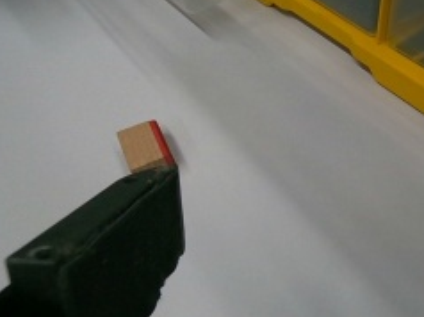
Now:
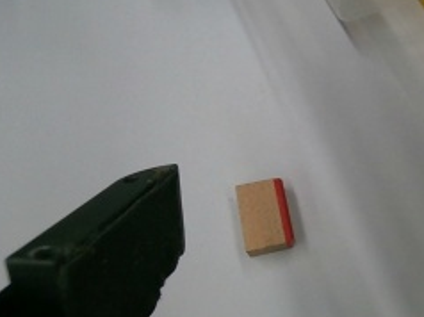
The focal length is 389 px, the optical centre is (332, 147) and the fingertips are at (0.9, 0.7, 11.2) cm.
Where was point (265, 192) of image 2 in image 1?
[142, 130]
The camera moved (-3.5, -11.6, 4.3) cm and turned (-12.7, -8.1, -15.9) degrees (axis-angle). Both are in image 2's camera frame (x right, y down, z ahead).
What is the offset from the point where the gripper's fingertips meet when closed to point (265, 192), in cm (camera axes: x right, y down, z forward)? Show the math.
Match in image 1: (142, 130)
Lens distortion: small
With the camera's turn undone = (142, 130) rotated by (12.7, 8.1, 15.9) degrees = (222, 1)
Shift in y = 1 − 192 = -191 px
Pixels from centre = 1 − 147 = -146 px
Depth = (focal length × move down − pixels from centre × move ahead) / shift = (389 × (-11.6) − (-146) × 4.3) / (-191) = (-4512.4 − (-627.8)) / (-191) = -3884.6 / (-191) = 20.3 cm
Right of the camera = (x − centre x) × depth / focal length = (265 − 332) × 20.3 / 389 = -3.5 cm
Down from the camera = (y − centre y) × depth / focal length = (192 − 147) × 20.3 / 389 = 2.3 cm
From the fingertips = (right, down, depth) − fingertips = (-3.5, 2.3, 20.3) − (0.9, 0.7, 11.2) = (-4.4, 1.6, 9.1) cm
Would closing now pinch that exact spot? no
